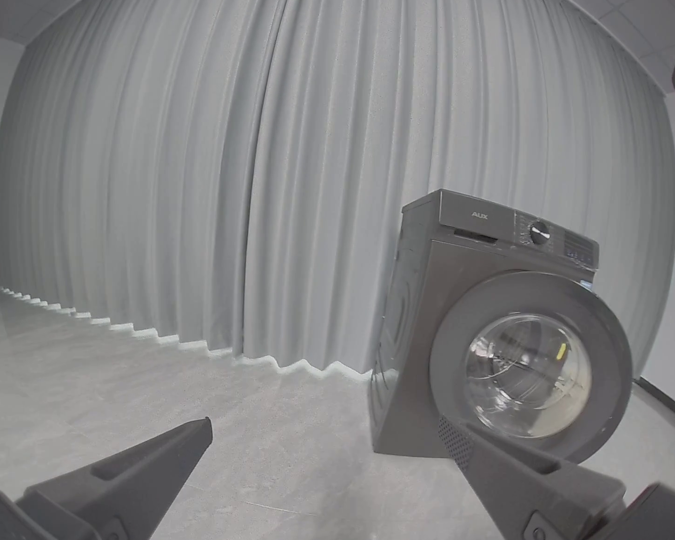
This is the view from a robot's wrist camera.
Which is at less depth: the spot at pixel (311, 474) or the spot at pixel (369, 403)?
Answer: The spot at pixel (311, 474).
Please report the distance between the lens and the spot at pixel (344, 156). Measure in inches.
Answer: 39.8 in.
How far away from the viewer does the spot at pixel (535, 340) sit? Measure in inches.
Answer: 24.3 in.
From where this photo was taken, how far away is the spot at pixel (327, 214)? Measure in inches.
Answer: 42.4 in.
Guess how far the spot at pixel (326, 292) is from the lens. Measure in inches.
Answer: 44.2 in.
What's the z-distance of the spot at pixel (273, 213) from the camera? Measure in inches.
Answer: 42.8 in.
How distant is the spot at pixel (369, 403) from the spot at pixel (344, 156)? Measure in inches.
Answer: 42.1 in.
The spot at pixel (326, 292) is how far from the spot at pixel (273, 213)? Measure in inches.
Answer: 17.3 in.
